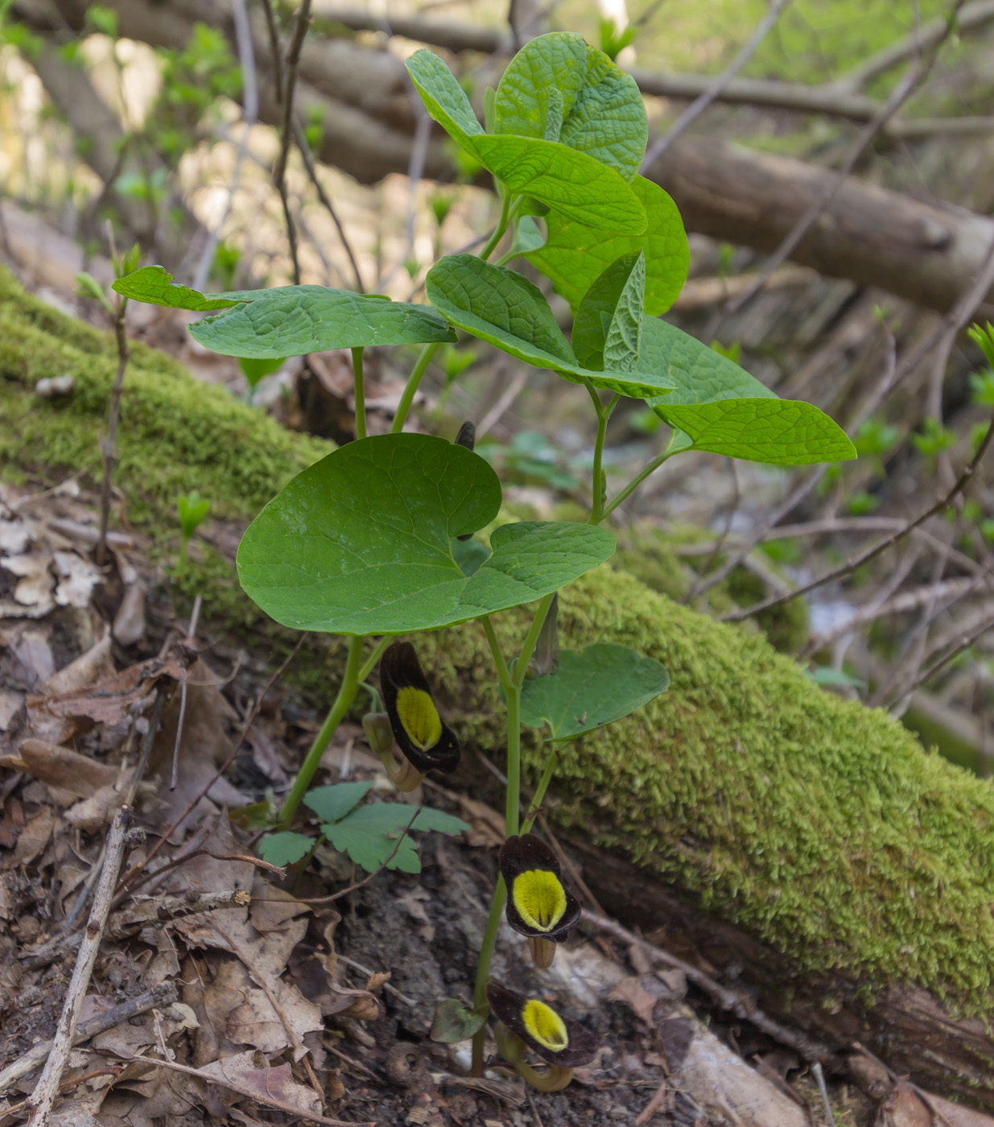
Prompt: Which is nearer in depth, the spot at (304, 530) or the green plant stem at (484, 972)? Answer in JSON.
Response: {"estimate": "spot at (304, 530)"}

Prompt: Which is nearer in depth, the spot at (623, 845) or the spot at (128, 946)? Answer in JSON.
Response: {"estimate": "spot at (128, 946)"}

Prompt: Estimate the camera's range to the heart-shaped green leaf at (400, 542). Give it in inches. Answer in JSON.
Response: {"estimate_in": 10.8}

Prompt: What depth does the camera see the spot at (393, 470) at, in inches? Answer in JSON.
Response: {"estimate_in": 11.0}

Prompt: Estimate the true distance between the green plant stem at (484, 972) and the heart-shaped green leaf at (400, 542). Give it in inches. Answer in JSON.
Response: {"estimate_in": 5.8}

